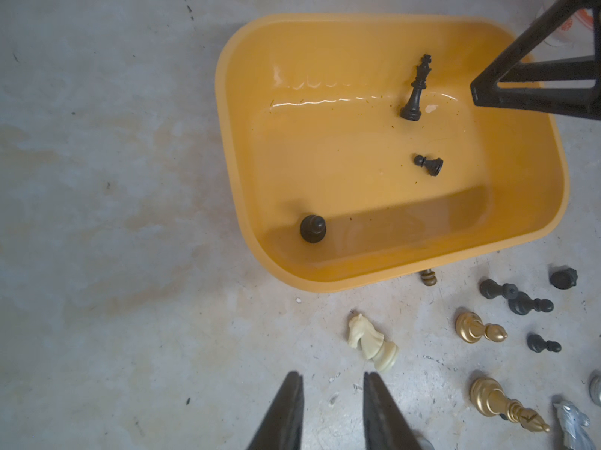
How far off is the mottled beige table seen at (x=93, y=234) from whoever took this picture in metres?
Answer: approximately 0.191 metres
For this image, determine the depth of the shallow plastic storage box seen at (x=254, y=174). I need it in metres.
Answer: approximately 0.205 metres
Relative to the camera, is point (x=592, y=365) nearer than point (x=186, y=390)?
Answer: no
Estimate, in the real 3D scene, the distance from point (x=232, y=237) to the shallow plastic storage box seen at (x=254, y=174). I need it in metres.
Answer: approximately 0.049 metres
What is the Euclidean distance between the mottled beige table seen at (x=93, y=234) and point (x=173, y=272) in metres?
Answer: approximately 0.058 metres
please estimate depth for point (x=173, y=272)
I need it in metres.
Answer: approximately 0.192 metres
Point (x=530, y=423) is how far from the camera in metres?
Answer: approximately 0.156 metres
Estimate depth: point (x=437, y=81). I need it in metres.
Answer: approximately 0.227 metres
